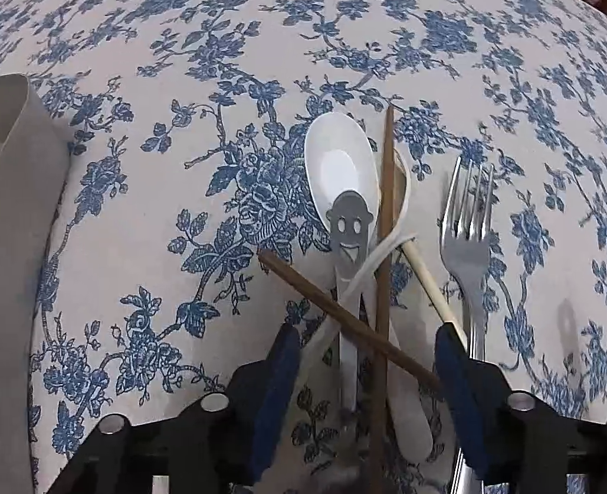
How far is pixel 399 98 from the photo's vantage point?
0.198m

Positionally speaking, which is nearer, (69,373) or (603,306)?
(69,373)

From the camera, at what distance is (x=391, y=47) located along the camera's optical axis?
216 millimetres

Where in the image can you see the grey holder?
(10,217)

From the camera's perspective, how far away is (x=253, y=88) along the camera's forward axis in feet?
0.626

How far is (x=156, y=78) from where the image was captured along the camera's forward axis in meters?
0.191

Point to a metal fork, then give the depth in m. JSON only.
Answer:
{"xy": [467, 253], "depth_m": 0.163}

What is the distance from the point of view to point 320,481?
0.119 meters

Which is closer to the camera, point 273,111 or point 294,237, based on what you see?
point 294,237

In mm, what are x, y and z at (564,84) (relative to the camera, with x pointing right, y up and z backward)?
(222, 145, -233)

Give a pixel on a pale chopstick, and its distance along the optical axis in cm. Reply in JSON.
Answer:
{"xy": [429, 276], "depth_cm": 15.5}

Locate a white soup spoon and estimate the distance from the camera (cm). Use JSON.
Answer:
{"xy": [331, 170], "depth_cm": 15.9}

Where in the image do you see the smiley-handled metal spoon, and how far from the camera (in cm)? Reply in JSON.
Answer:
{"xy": [348, 371], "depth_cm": 14.0}

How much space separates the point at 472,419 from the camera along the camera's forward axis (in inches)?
2.90

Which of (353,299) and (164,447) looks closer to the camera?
(164,447)

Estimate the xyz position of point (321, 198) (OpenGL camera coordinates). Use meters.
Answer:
(0.008, 0.021, -0.158)

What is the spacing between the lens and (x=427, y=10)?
0.245 m

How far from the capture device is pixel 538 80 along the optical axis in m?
0.227

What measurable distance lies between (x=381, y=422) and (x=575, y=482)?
118 mm

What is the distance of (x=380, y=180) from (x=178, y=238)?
9.7cm

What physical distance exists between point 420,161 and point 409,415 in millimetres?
127

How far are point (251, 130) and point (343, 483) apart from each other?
167 millimetres
